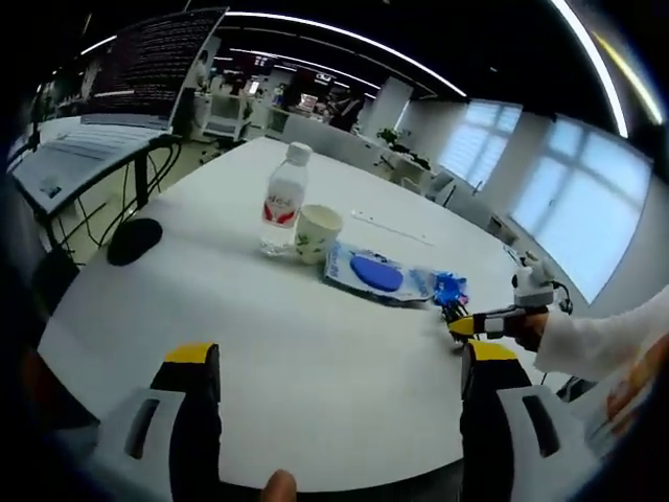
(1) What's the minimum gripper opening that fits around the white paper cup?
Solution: 6.3 cm
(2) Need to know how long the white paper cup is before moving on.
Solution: 9.8 cm
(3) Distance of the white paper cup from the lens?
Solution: 34.6 cm
